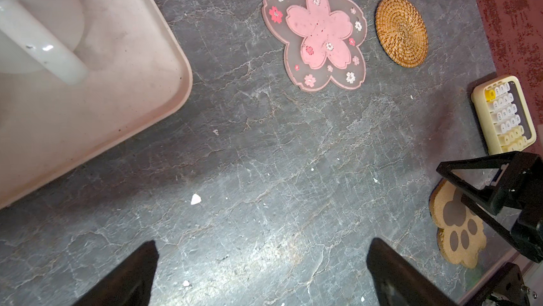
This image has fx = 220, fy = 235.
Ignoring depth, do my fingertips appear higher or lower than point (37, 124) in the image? The fingertips are lower in the image.
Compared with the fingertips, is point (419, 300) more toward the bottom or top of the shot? Point (419, 300) is nearer the bottom of the shot than the fingertips.
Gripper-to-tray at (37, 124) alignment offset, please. I'd say 16.2 centimeters left and 2.1 centimeters up.
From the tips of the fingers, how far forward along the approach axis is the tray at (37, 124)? Something like 8.1 centimeters.
